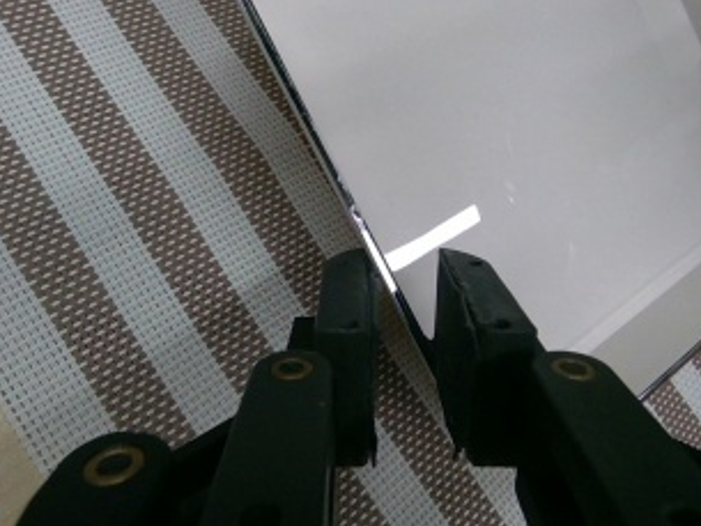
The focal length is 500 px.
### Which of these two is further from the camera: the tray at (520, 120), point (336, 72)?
Looks like the tray at (520, 120).

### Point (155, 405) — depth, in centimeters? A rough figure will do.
Roughly 10 cm from the viewpoint.

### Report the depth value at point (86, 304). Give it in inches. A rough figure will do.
Looks like 4 in.

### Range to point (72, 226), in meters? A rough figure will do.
0.11 m from the camera.

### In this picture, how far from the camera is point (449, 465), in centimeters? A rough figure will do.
About 12 cm.

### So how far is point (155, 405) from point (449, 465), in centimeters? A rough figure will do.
Roughly 7 cm.

